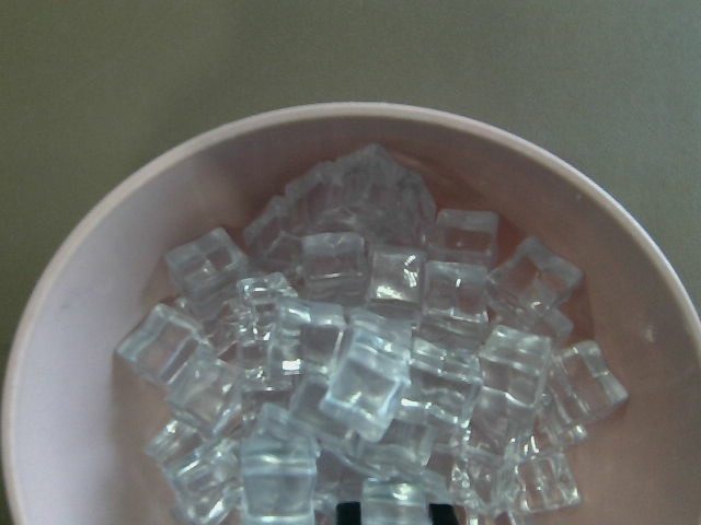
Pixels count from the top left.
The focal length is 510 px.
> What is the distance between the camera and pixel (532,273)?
0.175 meters
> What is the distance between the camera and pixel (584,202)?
0.133 meters
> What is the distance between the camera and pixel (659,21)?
0.214 meters
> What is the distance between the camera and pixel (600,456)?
0.183 meters
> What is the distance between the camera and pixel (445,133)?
0.132 meters
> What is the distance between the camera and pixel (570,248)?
0.164 meters
